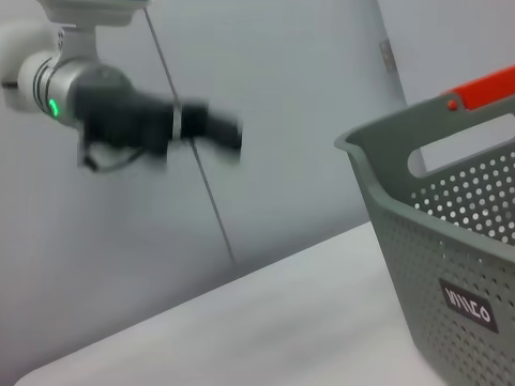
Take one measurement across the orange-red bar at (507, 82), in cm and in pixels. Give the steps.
Actual size ≈ 2.4 cm
Endpoints: (503, 70), (512, 94)
Size in the image = √((512 − 503)² + (94 − 70)²) = 26 px
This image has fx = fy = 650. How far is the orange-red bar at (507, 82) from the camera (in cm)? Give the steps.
Distance = focal length × actual size / size in the image = 650 × 2.4 / 26 = 60.0 cm
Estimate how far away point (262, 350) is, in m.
0.636
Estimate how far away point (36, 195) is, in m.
0.808
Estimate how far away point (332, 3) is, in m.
0.866
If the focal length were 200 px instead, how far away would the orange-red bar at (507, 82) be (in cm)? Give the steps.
Distance = focal length × actual size / size in the image = 200 × 2.4 / 26 = 18.5 cm
